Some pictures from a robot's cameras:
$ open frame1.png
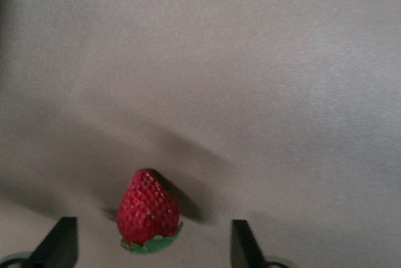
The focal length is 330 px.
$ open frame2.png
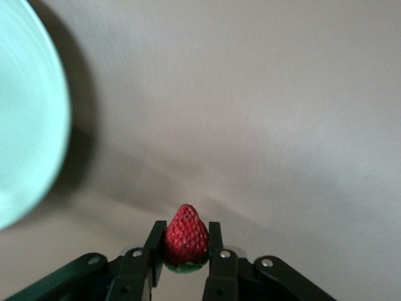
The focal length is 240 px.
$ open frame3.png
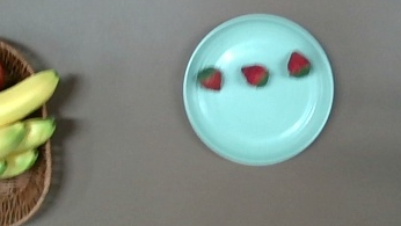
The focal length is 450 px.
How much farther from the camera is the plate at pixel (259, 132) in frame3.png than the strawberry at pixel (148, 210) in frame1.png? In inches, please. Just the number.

18.7

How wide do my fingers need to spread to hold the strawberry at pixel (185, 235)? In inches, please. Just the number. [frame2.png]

1.0

